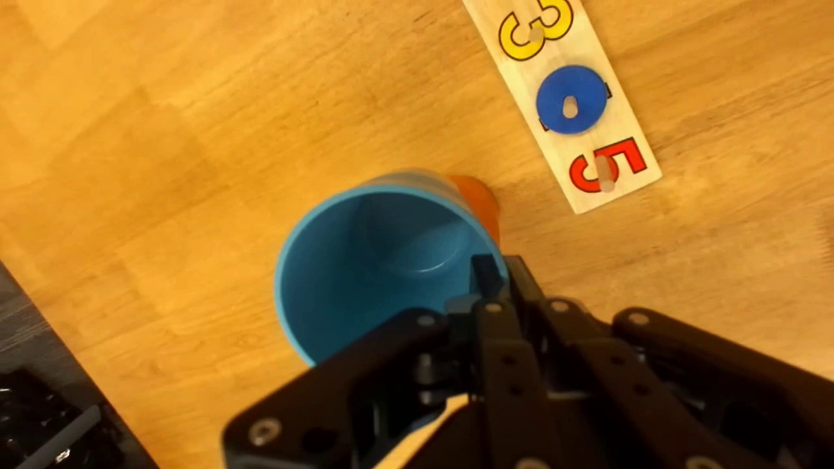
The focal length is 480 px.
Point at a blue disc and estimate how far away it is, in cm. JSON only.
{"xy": [573, 85], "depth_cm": 26.3}
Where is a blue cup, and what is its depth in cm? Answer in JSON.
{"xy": [388, 268], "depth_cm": 24.1}
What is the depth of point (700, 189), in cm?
28.4
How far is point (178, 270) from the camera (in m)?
0.42
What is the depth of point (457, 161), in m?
0.32
